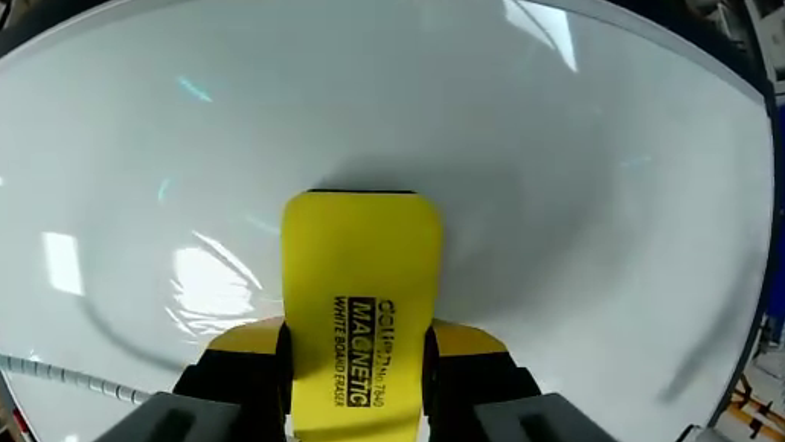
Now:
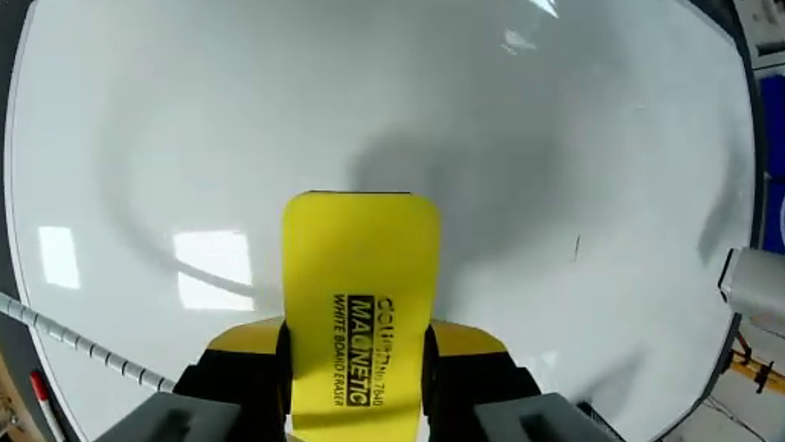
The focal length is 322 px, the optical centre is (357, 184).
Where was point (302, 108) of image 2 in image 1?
[123, 301]
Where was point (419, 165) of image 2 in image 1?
hidden
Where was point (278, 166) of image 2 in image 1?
[118, 344]
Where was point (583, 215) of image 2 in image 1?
hidden
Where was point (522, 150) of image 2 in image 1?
hidden
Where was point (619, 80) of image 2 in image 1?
[570, 248]
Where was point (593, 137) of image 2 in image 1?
hidden
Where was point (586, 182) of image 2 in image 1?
hidden
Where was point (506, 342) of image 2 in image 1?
out of view
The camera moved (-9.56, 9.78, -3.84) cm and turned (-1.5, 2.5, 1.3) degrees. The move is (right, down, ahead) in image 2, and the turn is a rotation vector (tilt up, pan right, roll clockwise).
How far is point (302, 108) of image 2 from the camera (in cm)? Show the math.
In image 1: (123, 301)
Lens distortion: too large to triangulate
Depth by eye ≈ 15.9 cm
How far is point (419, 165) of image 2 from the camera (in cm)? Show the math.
In image 1: hidden, so can't triangulate
Depth by eye ≈ 16.2 cm
